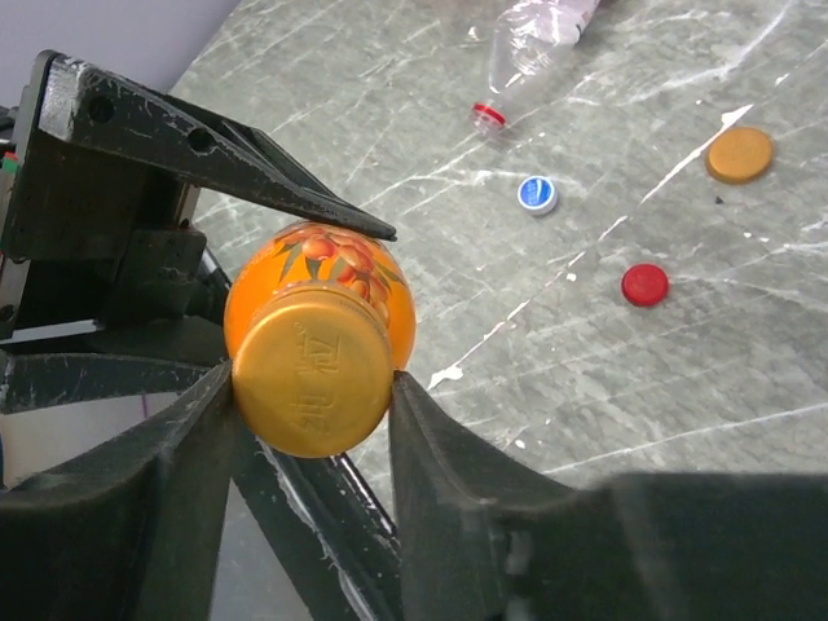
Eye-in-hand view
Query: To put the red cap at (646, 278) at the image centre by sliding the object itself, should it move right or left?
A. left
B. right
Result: A. left
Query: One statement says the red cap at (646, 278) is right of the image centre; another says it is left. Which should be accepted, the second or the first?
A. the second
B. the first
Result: B. the first
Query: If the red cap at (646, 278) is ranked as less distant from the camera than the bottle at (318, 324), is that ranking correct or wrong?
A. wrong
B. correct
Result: A. wrong
